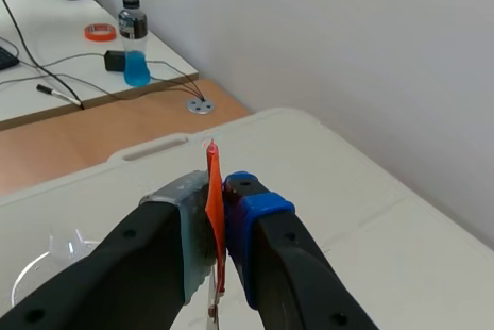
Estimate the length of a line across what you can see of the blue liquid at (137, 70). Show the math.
Real size ≈ 9.0 cm
Opposite edges: (137, 51), (137, 86)
Apparent size = 86 - 51 = 35 px
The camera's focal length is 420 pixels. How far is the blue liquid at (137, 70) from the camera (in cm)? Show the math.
Distance from the camera = focal length * real size / apparent size = 420 * 9.0 / 35 = 108.0 cm
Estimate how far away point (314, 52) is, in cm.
83.7
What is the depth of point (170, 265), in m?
0.098
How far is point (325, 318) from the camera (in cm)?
6.6
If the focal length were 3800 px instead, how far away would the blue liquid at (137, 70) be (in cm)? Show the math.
Distance from the camera = focal length * real size / apparent size = 3800 * 9.0 / 35 = 977.1 cm
